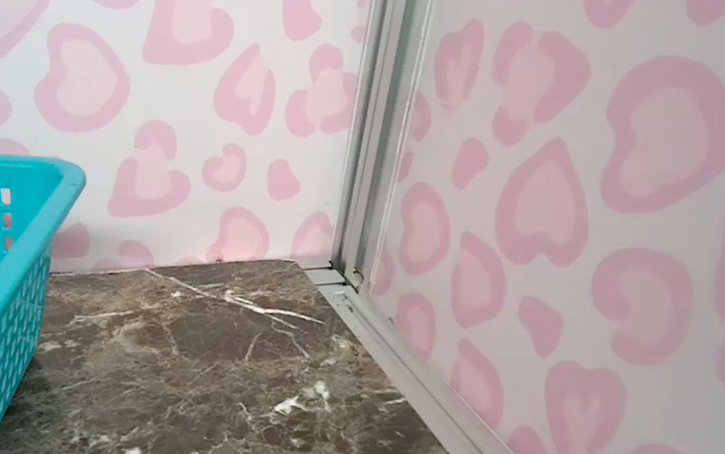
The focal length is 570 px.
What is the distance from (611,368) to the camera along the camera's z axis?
0.367 metres

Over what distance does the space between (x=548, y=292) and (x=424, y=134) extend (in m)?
0.169

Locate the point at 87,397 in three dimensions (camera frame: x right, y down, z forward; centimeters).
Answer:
(-15.7, 9.0, 29.7)

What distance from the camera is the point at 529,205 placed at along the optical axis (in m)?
0.422

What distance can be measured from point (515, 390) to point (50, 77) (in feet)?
1.308

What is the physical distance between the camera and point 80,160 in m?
0.438

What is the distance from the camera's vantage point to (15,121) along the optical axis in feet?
1.333

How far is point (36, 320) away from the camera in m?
0.295

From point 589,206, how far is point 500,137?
86mm

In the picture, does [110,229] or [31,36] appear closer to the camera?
[31,36]

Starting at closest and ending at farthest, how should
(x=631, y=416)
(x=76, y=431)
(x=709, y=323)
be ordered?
(x=76, y=431) < (x=709, y=323) < (x=631, y=416)

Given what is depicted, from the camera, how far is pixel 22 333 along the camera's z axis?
261mm

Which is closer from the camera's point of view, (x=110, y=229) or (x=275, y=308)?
(x=275, y=308)

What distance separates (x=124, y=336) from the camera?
1.174 ft

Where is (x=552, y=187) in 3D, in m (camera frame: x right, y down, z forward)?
(0.111, -0.019, 0.408)

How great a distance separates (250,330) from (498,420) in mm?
190

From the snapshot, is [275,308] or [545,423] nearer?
[545,423]

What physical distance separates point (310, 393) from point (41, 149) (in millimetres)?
279

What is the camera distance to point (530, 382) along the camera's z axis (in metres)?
0.414

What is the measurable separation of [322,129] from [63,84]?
222 mm

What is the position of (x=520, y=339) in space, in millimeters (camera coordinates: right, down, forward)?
(102, 74, 422)

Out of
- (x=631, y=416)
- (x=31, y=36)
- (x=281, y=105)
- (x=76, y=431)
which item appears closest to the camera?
(x=76, y=431)

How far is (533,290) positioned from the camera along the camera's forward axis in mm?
415
